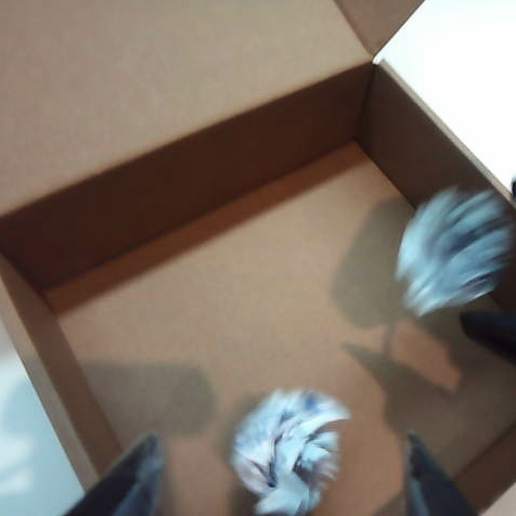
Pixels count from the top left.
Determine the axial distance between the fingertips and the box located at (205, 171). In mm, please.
169 millimeters
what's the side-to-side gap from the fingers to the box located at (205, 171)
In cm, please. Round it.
left by 5 centimeters
